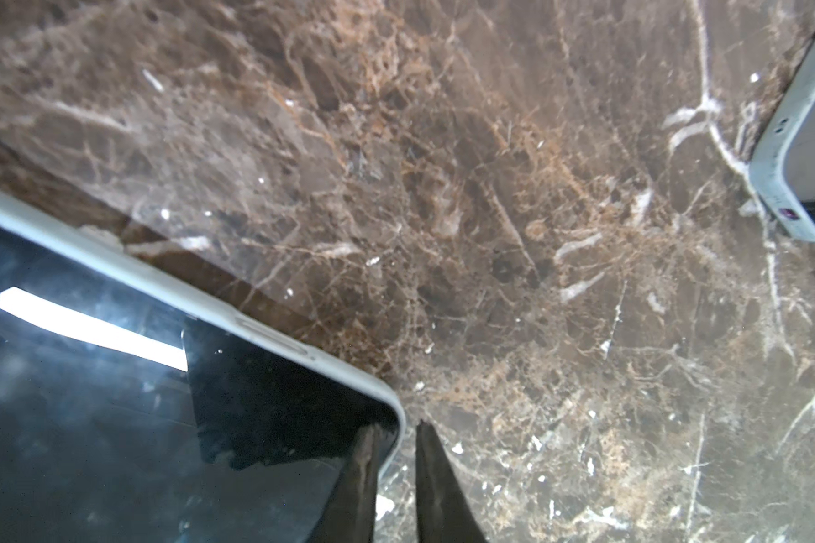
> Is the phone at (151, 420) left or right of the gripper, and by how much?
59 millimeters to the left
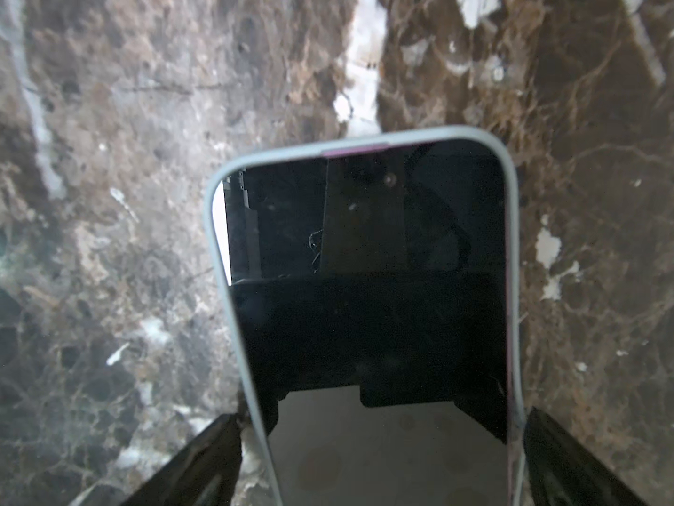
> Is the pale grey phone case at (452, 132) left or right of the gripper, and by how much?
20 millimeters to the right
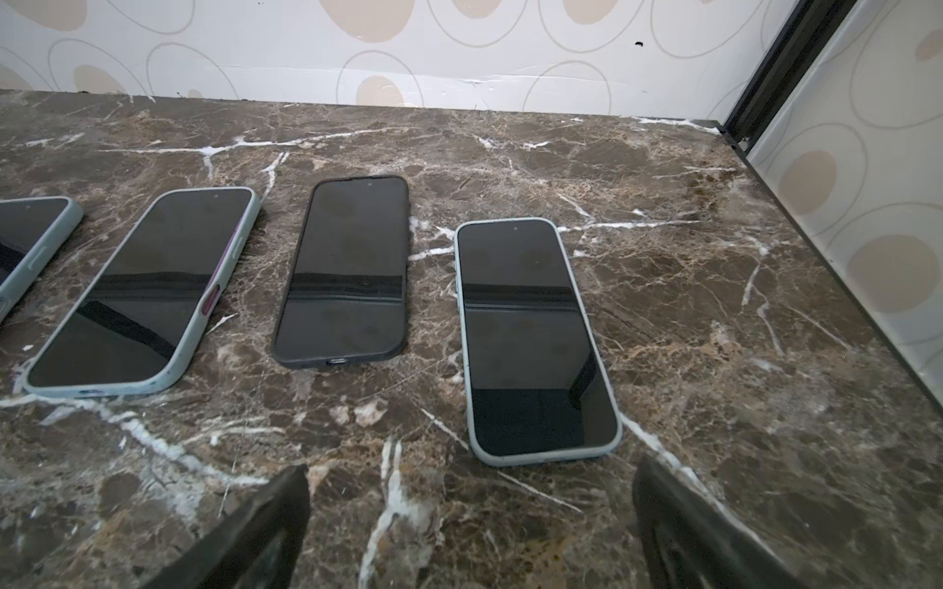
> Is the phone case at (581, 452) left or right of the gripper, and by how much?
52 millimeters to the right
